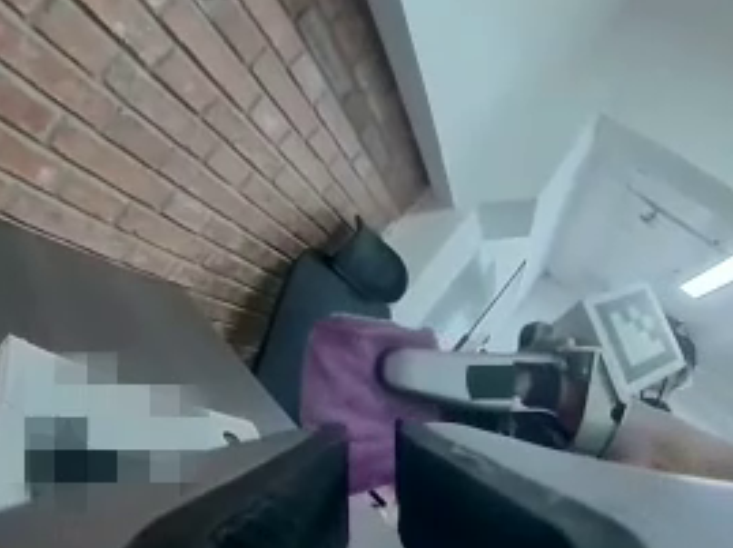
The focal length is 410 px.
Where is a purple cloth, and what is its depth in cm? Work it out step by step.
Pixel: (341, 363)
Edges: (367, 320), (367, 486)
Span in pixels = 486 - 320 = 166 px
True span ≈ 9.5 cm
Distance from the camera = focal length × true span / span in pixels = 410 × 9.5 / 166 = 23.5 cm
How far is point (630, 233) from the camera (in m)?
3.64
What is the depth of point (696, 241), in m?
3.01
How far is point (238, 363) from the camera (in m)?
0.73
